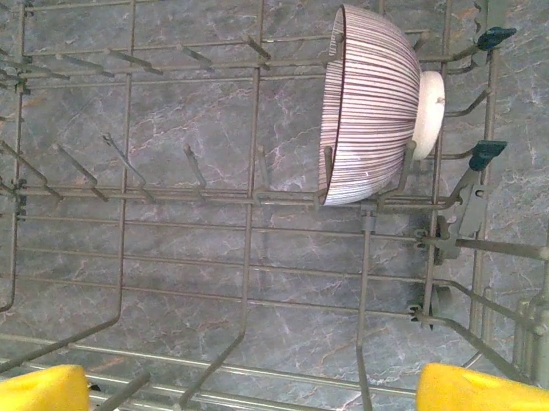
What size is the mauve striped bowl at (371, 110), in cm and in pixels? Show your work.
Physical span: about 8.6 cm
Edge pixels: (375, 193), (391, 22)
Span in pixels = sqrt((391 - 375)^2 + (193 - 22)^2) = 172 px
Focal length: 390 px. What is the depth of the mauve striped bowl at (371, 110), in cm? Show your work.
Depth = focal length * physical span / span in pixels = 390 * 8.6 / 172 = 19.5 cm
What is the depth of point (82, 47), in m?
0.371
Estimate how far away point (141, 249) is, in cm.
35.8
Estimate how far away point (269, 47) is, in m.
0.331
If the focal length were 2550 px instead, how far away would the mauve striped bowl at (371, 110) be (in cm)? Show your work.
Depth = focal length * physical span / span in pixels = 2550 * 8.6 / 172 = 127.5 cm
